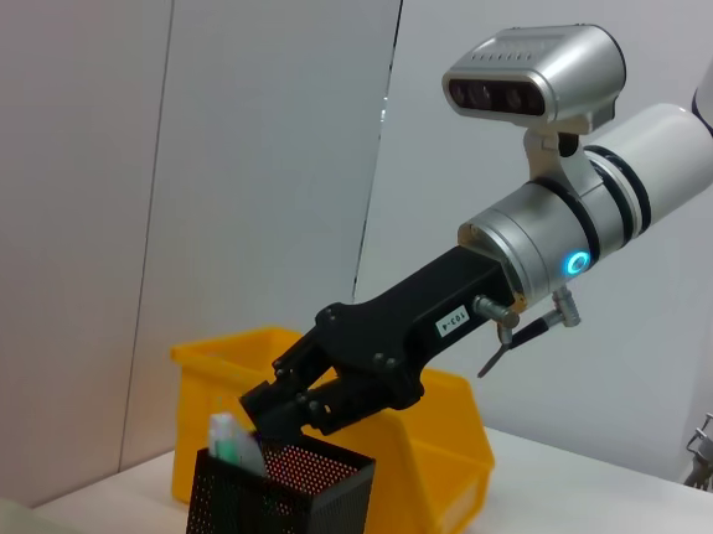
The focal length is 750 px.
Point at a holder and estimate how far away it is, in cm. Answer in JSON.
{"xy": [273, 527], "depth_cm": 37.0}
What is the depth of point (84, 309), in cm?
53.5
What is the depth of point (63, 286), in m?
0.513
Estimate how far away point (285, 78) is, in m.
0.710
